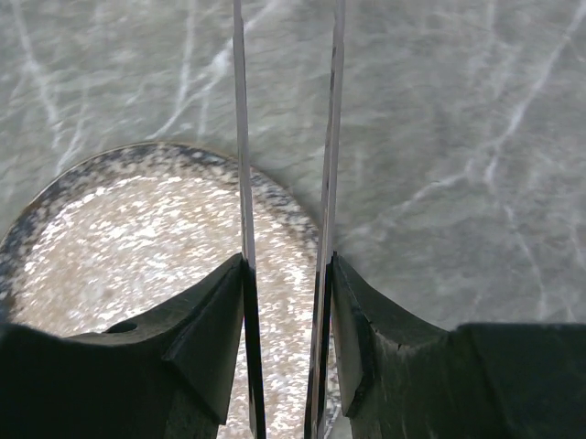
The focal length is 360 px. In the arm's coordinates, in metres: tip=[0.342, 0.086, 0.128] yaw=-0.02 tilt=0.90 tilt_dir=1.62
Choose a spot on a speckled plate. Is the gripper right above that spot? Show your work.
Speckled plate: at (166, 160)
Where the gripper would land: (307, 247)
Offset right in the image ≈ -0.101 m
Offset up in the image ≈ 0.062 m
Image right, in the arm's axes = (cos(yaw), sin(yaw)) = (cos(-0.02), sin(-0.02)) = (1.000, -0.020)
Image up, in the arm's axes = (-sin(yaw), cos(yaw)) = (0.020, 1.000)
Move = offset right × image right + offset up × image up = -0.101 × (1.000, -0.020) + 0.062 × (0.020, 1.000) = (-0.100, 0.064) m
New position = tip + move = (0.342, 0.086) + (-0.100, 0.064) = (0.242, 0.150) m
Length of the move = √((-0.100)² + 0.064²) = 0.119 m
Lined up (within 0.02 m)? 0.119 ≥ 0.02, so no
